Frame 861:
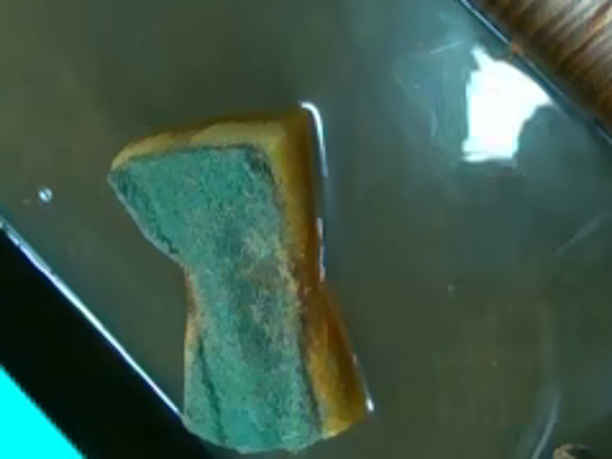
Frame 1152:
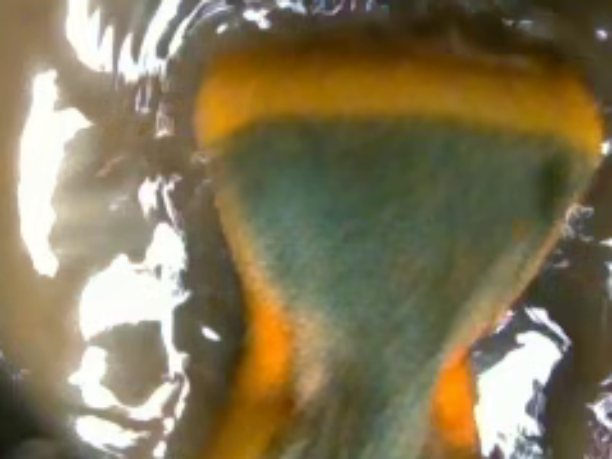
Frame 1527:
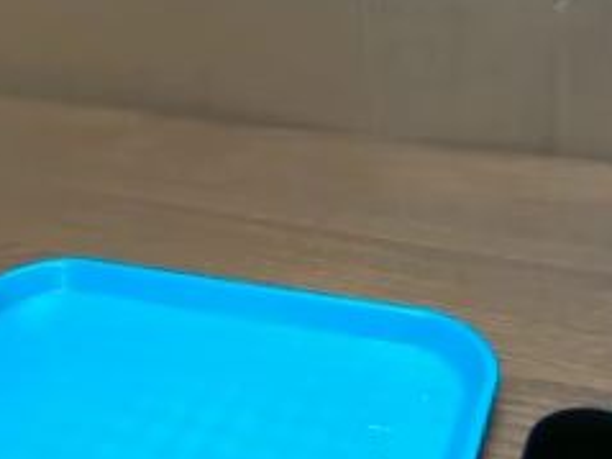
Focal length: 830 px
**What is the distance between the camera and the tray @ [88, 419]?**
About 39.5 cm.

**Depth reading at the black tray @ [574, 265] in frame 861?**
About 21.5 cm.

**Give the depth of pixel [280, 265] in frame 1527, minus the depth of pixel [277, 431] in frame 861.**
27.8 cm.

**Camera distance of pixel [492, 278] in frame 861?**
About 22.5 cm.

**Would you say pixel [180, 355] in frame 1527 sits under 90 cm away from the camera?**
Yes.

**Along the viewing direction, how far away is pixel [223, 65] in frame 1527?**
About 73.9 cm.

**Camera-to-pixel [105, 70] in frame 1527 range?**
About 81.3 cm.

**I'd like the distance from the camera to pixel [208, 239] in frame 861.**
About 22.8 cm.

